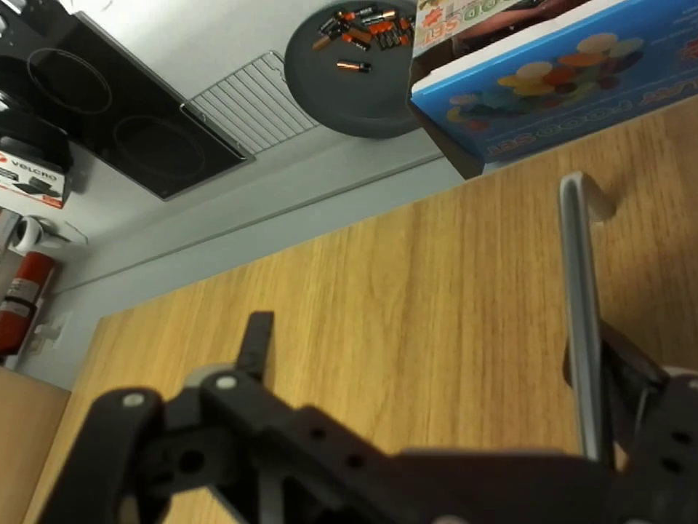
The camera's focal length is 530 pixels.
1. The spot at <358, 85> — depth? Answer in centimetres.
82.2
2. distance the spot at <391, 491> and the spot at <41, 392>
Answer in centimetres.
42.1
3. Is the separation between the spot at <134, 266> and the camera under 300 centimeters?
yes
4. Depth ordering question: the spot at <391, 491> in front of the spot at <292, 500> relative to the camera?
yes
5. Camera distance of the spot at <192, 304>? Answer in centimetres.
37.8
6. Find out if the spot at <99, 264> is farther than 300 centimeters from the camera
no
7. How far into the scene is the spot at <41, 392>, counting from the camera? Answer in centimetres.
40.8
